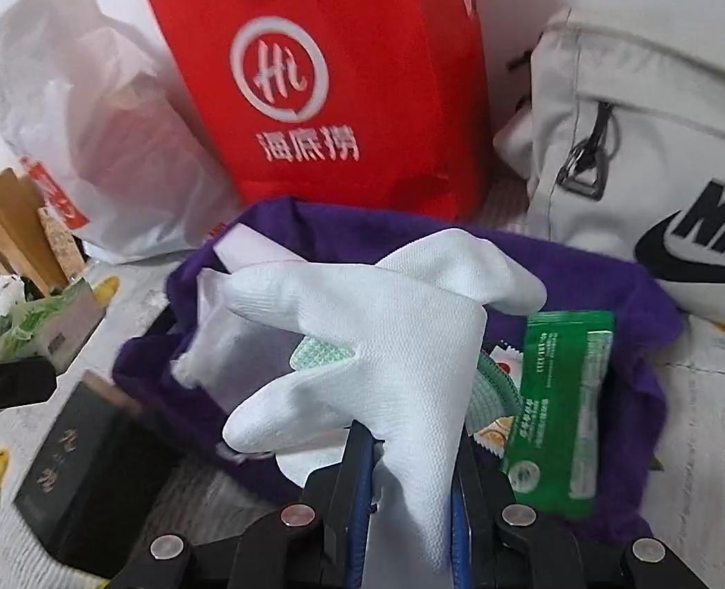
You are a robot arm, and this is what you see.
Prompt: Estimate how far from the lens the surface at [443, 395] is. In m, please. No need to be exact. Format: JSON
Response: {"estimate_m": 0.10}

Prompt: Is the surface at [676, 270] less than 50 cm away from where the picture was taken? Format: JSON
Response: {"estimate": true}

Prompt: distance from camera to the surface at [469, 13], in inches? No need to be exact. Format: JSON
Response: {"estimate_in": 10}

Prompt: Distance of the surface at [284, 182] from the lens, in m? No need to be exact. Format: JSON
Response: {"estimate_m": 0.37}

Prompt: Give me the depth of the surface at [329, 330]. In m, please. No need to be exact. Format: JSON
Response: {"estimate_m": 0.11}

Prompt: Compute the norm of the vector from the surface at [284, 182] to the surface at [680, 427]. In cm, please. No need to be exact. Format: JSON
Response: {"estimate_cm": 35}

